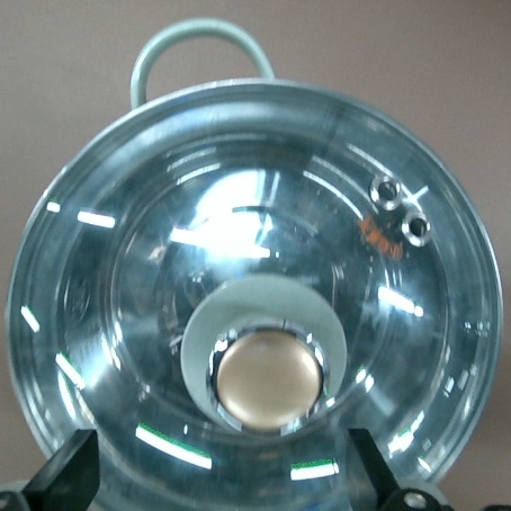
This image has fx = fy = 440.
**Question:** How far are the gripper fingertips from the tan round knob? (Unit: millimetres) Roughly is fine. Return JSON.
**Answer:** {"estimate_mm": 34}

